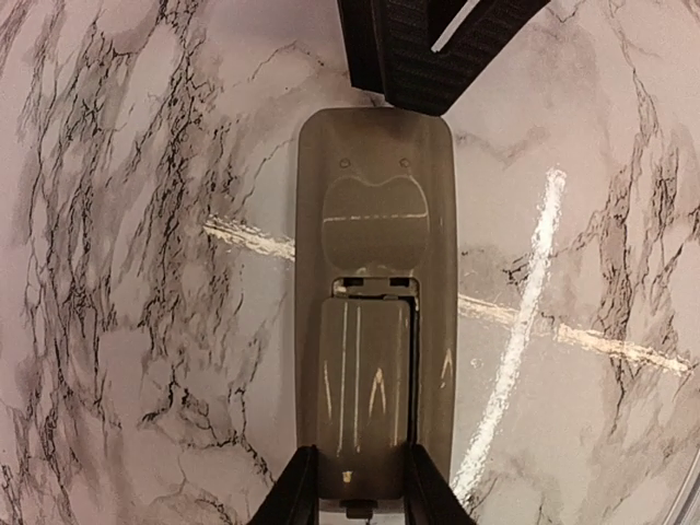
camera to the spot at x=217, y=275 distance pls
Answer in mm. Maybe 126 mm.
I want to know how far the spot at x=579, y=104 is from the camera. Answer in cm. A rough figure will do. That's 12 cm.
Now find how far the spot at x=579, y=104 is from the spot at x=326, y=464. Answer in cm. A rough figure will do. I'd say 16 cm.
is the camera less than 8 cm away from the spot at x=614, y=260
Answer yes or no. no
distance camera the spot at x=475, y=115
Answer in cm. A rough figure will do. It's 12 cm away.
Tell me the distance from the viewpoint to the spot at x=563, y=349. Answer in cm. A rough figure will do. Somewhere near 12 cm.
